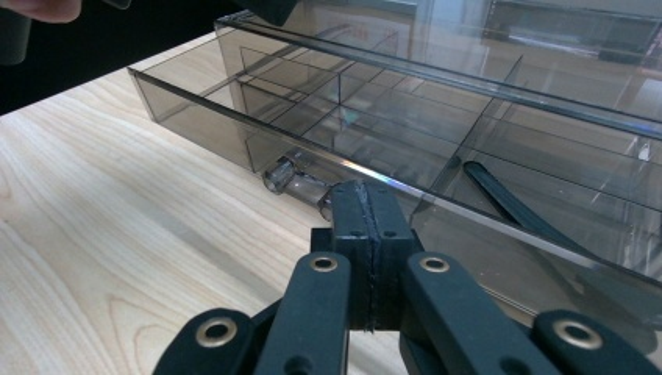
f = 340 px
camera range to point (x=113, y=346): 0.165 metres
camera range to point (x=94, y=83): 0.375 metres
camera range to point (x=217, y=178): 0.251 metres
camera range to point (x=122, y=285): 0.189 metres
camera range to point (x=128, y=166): 0.266 metres
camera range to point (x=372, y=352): 0.159 metres
